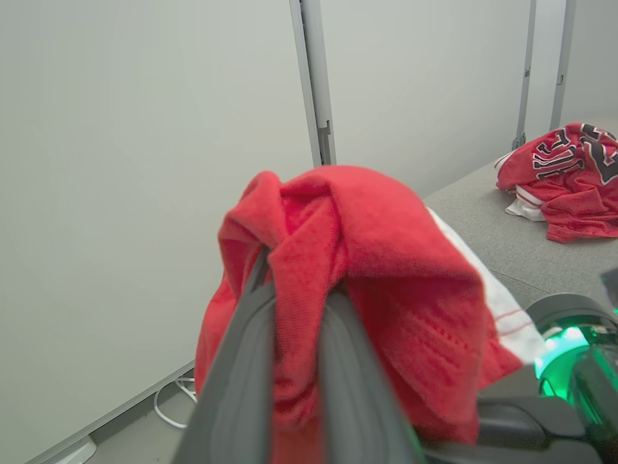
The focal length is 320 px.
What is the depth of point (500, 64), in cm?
112.7
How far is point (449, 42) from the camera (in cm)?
92.8
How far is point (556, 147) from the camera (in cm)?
43.6
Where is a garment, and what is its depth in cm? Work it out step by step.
Pixel: (567, 173)
Endpoints: (549, 132), (586, 237)
Size in pixels = sqrt((586 - 549)^2 + (237 - 132)^2) = 111 px
Physical size: about 15.6 cm
Distance = focal length * physical size / size in pixels = 320 * 15.6 / 111 = 45.0 cm
